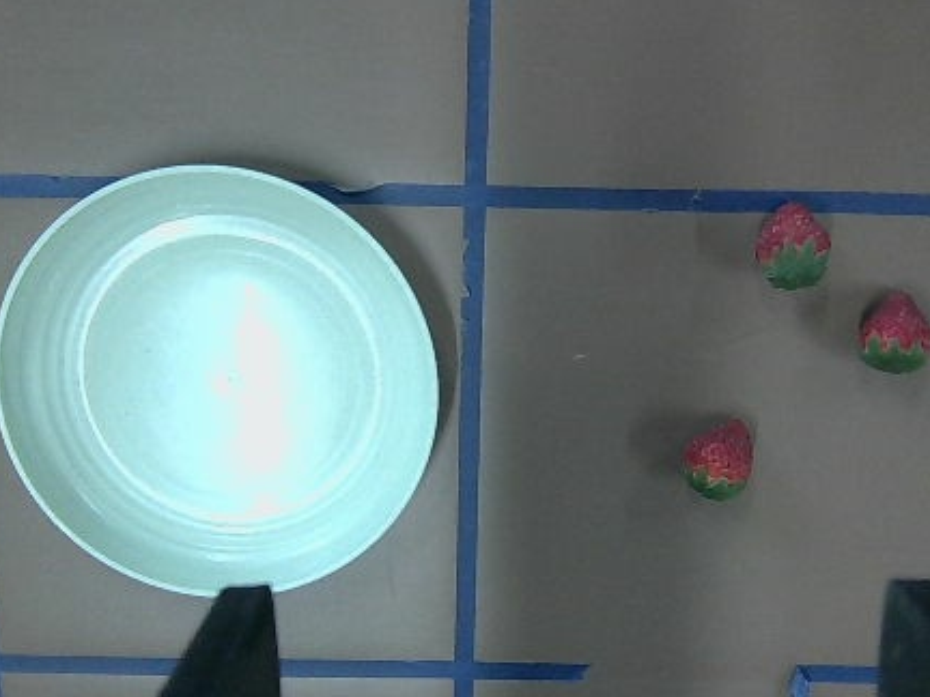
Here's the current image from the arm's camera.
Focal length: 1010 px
1. The pale mint-green plate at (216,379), left of the hand or right of it?
A) left
B) right
A) left
2. What advance is still needed to bring the fingertips level with the pale mint-green plate?
A) 11.7 inches
B) 23.5 inches
C) 94.7 inches
D) 47.2 inches
A) 11.7 inches
